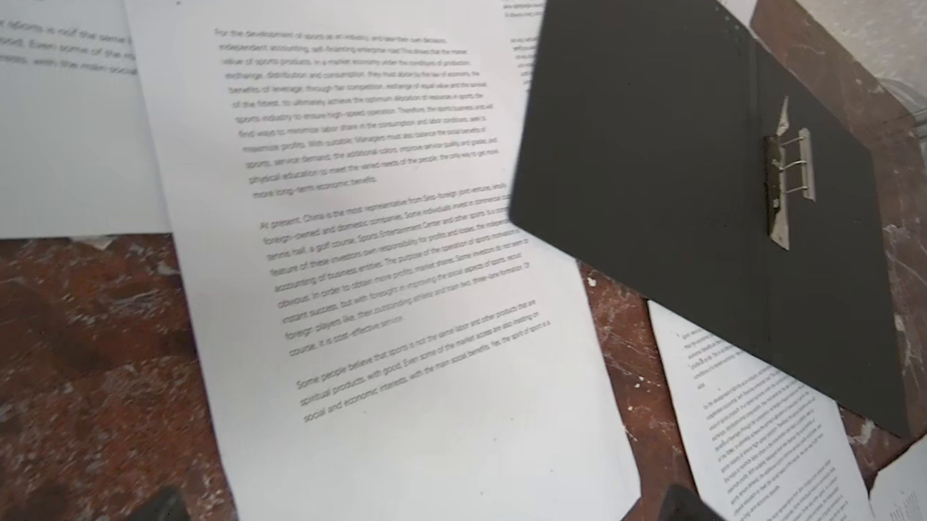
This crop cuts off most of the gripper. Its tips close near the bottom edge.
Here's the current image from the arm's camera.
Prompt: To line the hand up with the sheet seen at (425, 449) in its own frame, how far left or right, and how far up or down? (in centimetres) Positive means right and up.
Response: (0.4, -8.6)

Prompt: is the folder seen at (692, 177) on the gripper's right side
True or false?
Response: True

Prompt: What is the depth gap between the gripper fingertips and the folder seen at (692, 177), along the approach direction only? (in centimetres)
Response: 28.2

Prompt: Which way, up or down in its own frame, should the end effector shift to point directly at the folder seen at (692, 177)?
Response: down

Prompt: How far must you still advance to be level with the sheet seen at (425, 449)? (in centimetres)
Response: 9.1

